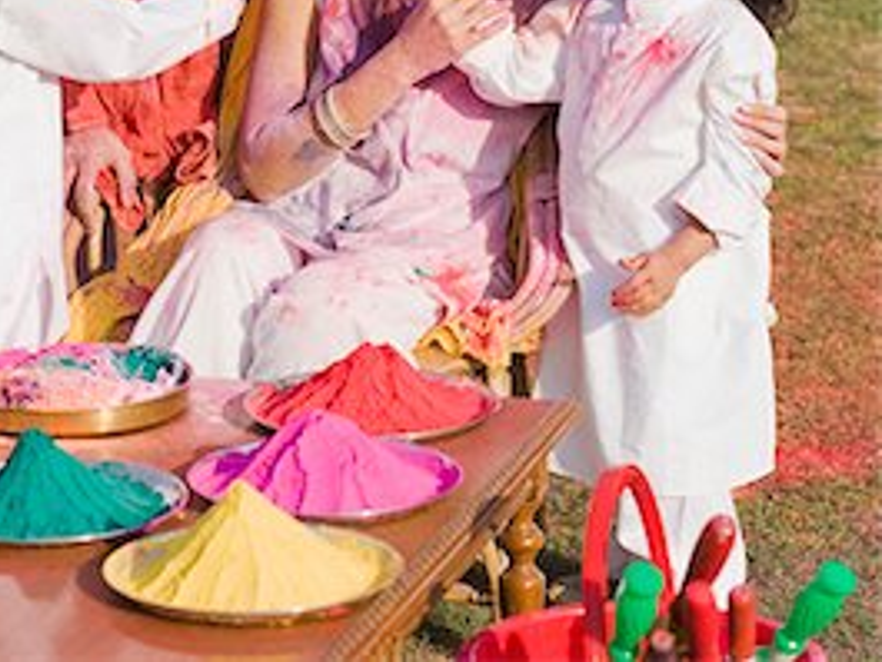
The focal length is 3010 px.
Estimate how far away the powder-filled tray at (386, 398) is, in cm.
337.5
